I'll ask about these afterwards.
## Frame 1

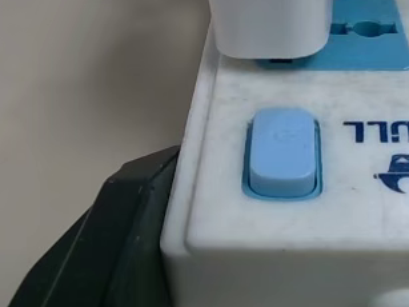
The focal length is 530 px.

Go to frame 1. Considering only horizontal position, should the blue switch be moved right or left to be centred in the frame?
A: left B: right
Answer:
A
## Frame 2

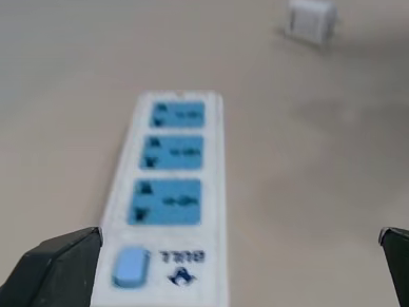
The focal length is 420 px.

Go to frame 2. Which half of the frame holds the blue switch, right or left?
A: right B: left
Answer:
B
